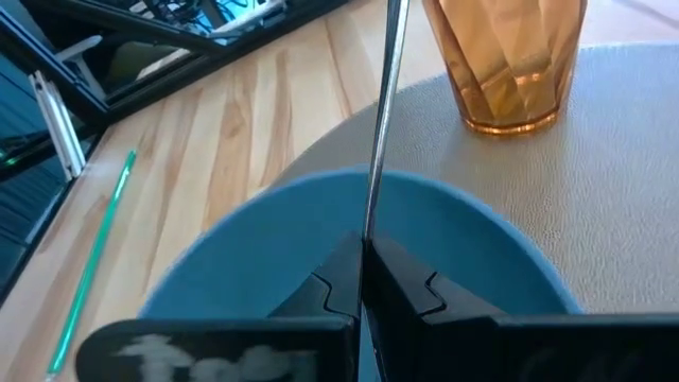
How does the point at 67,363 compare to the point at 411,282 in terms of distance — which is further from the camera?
the point at 67,363

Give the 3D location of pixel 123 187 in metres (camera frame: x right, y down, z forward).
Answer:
(-0.240, -0.003, 0.385)

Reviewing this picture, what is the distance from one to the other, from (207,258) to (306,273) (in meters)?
0.044

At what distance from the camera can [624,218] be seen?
0.516 ft

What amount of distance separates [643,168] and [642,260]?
5.2 centimetres

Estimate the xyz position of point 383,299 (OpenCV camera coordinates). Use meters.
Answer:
(0.011, 0.027, 0.084)

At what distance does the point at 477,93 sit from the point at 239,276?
0.161 meters

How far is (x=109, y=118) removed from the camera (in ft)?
1.724

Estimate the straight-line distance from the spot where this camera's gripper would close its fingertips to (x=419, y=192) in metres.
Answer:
0.031

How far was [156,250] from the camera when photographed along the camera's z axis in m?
0.286

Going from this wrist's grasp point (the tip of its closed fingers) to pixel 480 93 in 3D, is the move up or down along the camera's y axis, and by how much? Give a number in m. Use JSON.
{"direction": "up", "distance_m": 0.073}

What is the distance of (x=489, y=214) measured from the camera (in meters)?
0.105

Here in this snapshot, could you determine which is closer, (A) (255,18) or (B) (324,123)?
(B) (324,123)

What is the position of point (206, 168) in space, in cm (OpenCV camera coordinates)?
(-12.8, -2.2, 33.7)

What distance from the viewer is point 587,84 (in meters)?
0.214

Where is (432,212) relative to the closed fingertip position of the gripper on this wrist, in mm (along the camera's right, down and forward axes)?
(24, -10, 15)

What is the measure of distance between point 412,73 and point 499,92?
121mm

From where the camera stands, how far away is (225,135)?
1.197 feet

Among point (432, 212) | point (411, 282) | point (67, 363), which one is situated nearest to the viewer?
point (411, 282)

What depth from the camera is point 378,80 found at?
31.4 centimetres

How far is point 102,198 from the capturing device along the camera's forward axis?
1.267 feet

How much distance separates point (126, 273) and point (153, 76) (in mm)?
382

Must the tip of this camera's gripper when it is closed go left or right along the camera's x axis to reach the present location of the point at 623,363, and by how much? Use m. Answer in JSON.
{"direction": "right", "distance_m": 0.020}

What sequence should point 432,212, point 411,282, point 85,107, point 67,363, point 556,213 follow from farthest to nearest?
point 85,107 → point 67,363 → point 556,213 → point 432,212 → point 411,282

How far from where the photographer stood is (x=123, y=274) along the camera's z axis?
0.285 m

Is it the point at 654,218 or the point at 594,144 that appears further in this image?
the point at 594,144

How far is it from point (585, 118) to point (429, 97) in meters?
0.105
